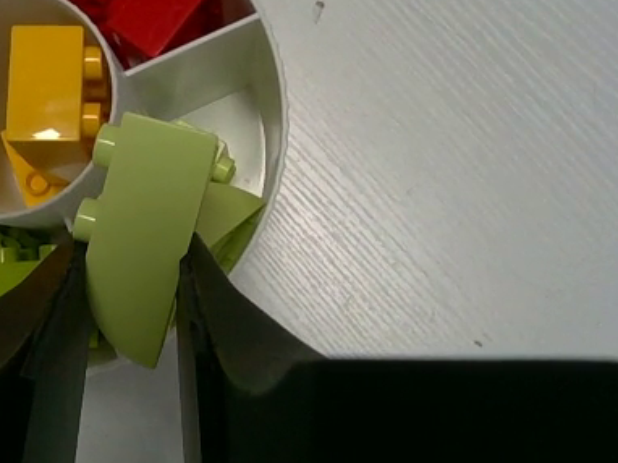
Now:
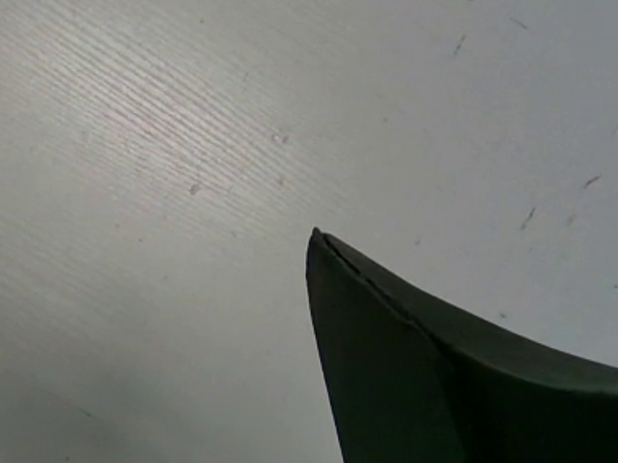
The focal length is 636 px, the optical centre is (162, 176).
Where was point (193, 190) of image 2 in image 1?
out of view
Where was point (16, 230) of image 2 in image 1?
out of view
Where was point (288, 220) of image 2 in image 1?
out of view
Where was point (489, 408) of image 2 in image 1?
on the gripper
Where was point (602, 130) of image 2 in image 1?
out of view
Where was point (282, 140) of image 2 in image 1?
out of view
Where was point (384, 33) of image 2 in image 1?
out of view
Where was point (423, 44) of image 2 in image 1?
out of view
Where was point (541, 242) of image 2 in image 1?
out of view
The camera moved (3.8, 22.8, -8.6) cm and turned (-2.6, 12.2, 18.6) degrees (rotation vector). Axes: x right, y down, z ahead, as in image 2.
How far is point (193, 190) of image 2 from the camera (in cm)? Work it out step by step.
In image 1: out of view, so can't triangulate
Depth by eye ≈ 33.9 cm
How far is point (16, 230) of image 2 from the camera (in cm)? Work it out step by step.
In image 1: out of view, so can't triangulate
Depth by eye ≈ 33.2 cm
